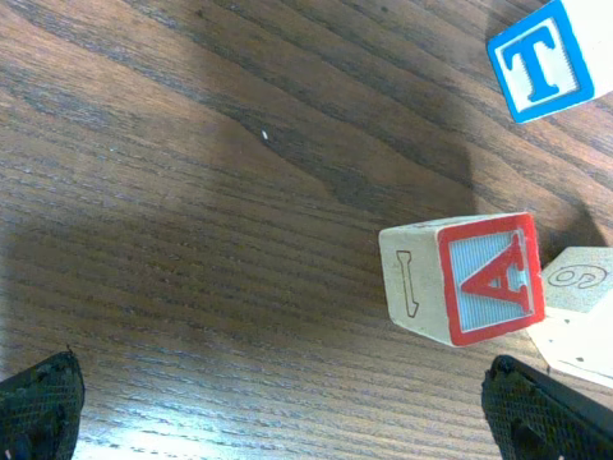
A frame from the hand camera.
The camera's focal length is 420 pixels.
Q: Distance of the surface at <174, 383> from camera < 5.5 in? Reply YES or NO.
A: YES
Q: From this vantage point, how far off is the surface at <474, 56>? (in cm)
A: Close to 14.2 cm.
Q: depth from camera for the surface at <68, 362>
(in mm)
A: I'd estimate 88 mm.
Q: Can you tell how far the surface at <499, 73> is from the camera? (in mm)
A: Depth: 142 mm.
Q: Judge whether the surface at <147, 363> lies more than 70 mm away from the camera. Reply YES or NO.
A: YES
